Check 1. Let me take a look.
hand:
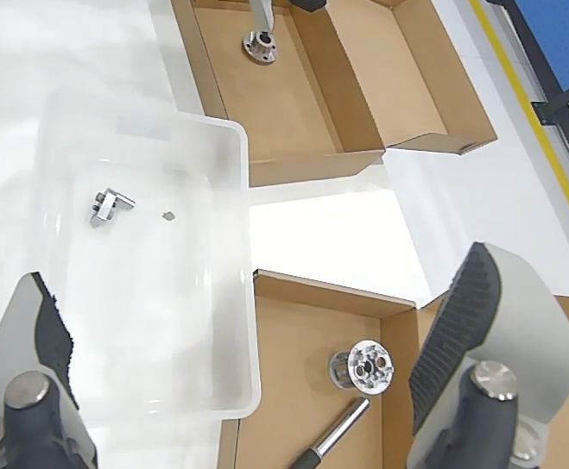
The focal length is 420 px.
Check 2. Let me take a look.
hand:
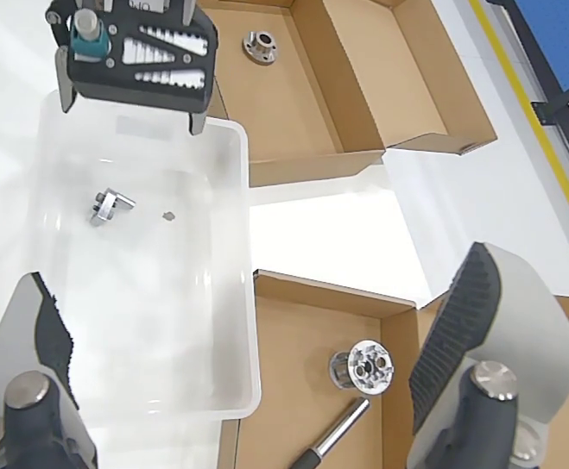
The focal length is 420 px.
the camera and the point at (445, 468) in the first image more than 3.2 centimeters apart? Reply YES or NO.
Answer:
YES
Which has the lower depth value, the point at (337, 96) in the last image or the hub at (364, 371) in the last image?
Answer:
the hub at (364, 371) in the last image
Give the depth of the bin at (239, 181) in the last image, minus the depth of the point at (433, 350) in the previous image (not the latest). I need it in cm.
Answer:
33.3 centimeters
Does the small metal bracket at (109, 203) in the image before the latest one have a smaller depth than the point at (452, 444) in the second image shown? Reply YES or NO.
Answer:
NO
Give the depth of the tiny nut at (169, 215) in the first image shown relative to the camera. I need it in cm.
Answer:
47.5 centimeters
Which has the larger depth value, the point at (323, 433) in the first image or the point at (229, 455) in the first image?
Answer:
the point at (323, 433) in the first image
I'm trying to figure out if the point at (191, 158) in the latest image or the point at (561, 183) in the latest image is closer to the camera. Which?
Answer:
the point at (191, 158) in the latest image
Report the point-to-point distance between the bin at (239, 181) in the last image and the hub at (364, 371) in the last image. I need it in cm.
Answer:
24.1 centimeters
